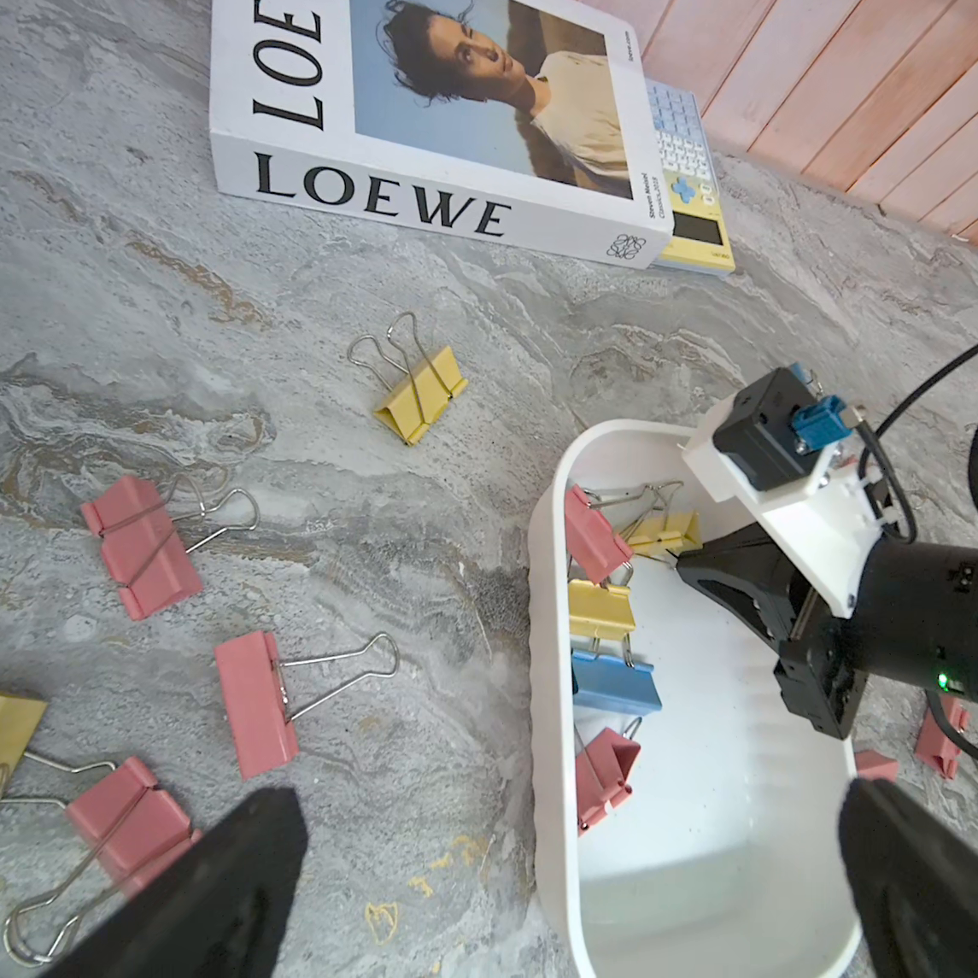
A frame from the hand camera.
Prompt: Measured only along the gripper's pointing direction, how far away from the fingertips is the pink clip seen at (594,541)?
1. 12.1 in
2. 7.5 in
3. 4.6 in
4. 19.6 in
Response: 2. 7.5 in

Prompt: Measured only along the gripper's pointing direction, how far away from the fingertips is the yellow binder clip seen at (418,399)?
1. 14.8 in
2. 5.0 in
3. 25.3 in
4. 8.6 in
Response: 4. 8.6 in

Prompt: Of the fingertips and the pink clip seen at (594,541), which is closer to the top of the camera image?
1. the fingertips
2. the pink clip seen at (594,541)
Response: 2. the pink clip seen at (594,541)

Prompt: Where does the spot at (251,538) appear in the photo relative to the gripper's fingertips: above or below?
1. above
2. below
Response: 1. above

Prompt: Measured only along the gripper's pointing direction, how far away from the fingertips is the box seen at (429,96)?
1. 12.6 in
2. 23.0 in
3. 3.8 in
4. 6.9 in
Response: 1. 12.6 in

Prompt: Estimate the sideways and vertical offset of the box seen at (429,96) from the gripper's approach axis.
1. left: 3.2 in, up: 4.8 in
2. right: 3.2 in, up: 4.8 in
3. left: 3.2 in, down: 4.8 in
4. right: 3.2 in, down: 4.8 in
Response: 1. left: 3.2 in, up: 4.8 in

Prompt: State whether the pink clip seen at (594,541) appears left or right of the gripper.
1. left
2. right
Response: 2. right

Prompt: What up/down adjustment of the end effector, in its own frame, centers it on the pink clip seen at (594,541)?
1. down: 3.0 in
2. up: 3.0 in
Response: 1. down: 3.0 in

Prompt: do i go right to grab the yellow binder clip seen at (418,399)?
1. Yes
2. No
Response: 2. No

